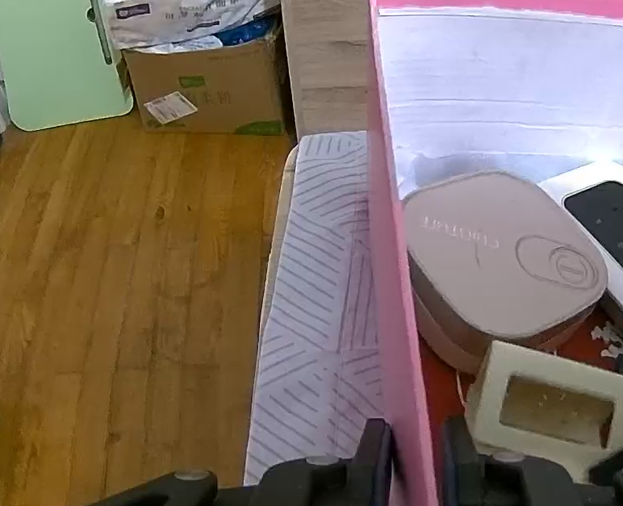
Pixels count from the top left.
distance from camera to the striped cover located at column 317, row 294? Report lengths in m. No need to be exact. 0.24
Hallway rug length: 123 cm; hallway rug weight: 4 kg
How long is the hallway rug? 123 cm
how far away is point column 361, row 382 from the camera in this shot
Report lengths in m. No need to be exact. 0.21
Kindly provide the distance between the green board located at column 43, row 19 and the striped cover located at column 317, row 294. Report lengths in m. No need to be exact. 1.44
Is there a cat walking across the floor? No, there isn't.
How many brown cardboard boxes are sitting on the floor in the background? There is one brown cardboard box on the floor.
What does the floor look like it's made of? The floor seems to be made of wood.
